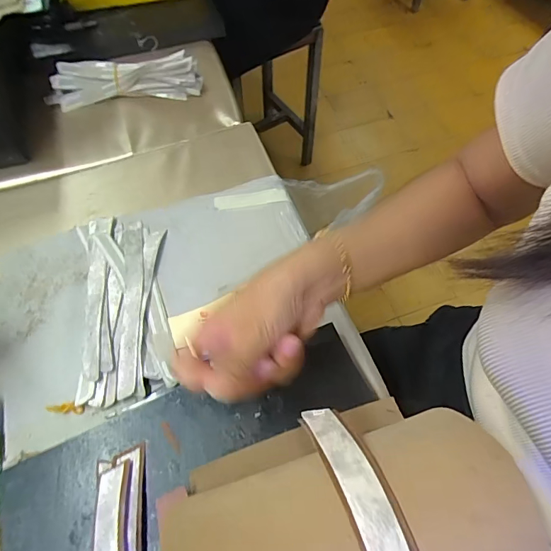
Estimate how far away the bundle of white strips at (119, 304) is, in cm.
41.4
